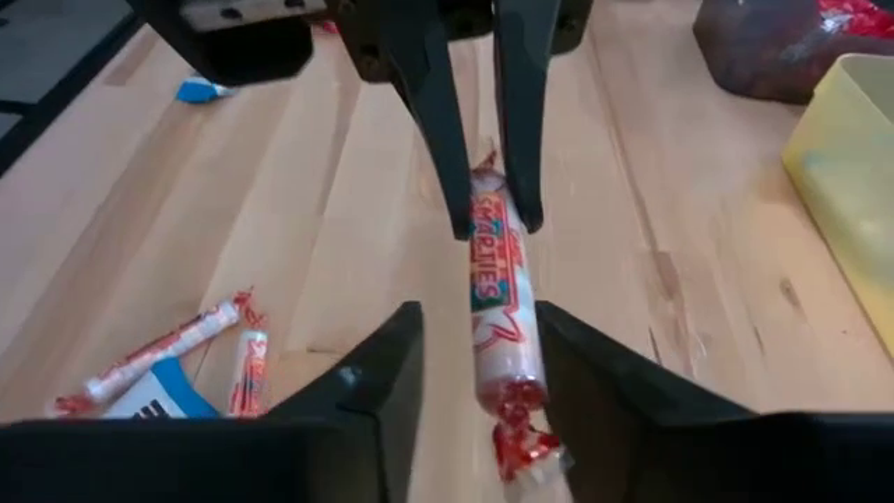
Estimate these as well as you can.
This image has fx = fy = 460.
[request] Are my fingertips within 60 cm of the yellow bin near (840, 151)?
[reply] Yes.
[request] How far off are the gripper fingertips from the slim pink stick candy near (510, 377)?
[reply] About 2.6 cm straight-line.
